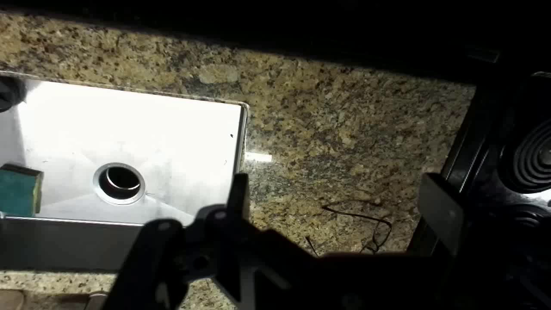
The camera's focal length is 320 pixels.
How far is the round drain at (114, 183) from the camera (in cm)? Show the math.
True size ≈ 10.3 cm
Edges: (93, 183), (143, 183)
Size in pixels = 143 − 93 = 50 px
Distance = focal length × true size ÷ size in pixels = 320 × 10.3 ÷ 50 = 65.9 cm
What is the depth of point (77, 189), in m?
0.672
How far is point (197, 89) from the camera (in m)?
0.494
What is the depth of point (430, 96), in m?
0.564
